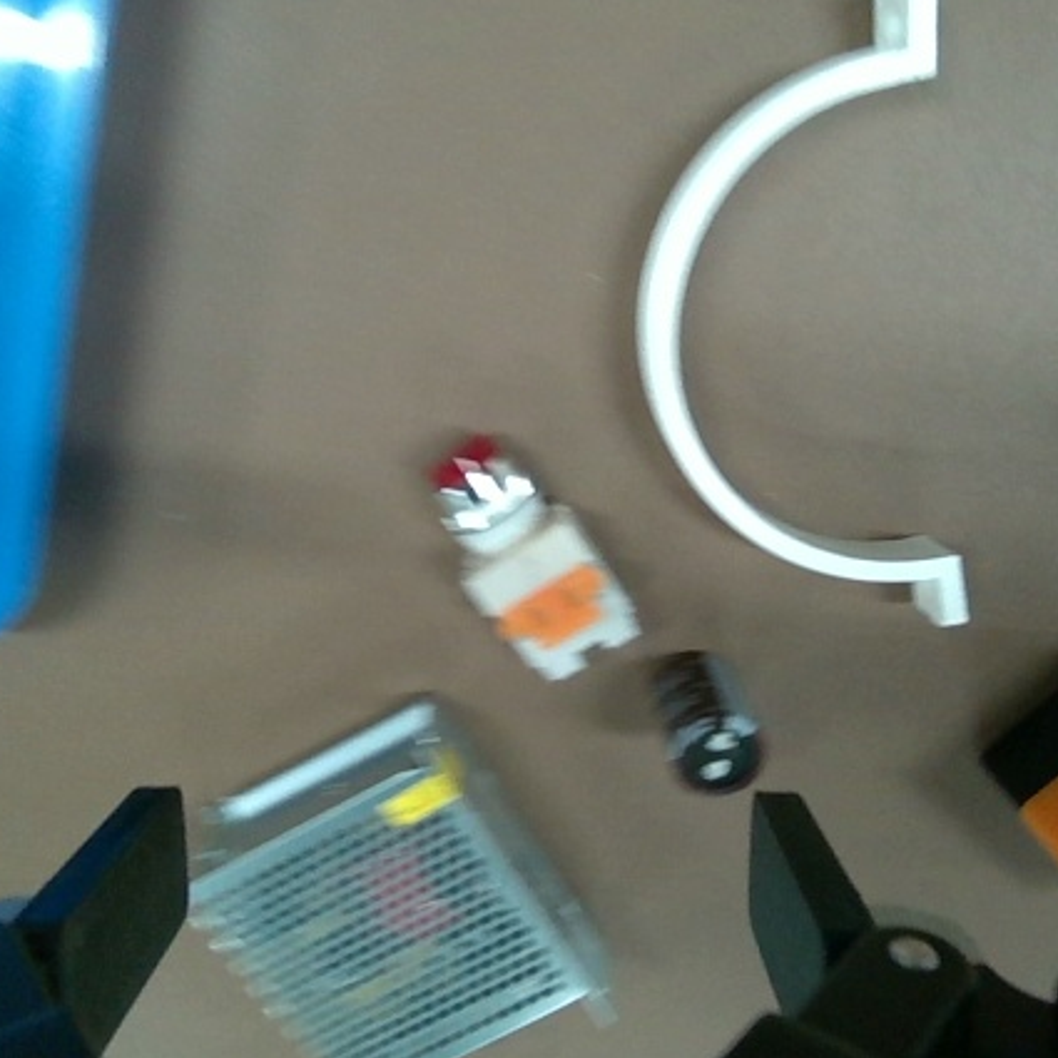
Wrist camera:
Question: Measuring x from the photo's centre, increasing to the left, is the capacitor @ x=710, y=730's horizontal error positive or negative?
Answer: negative

Question: In a horizontally flipped, selfie-style version of this photo, is the capacitor on the right or left?
Answer: left

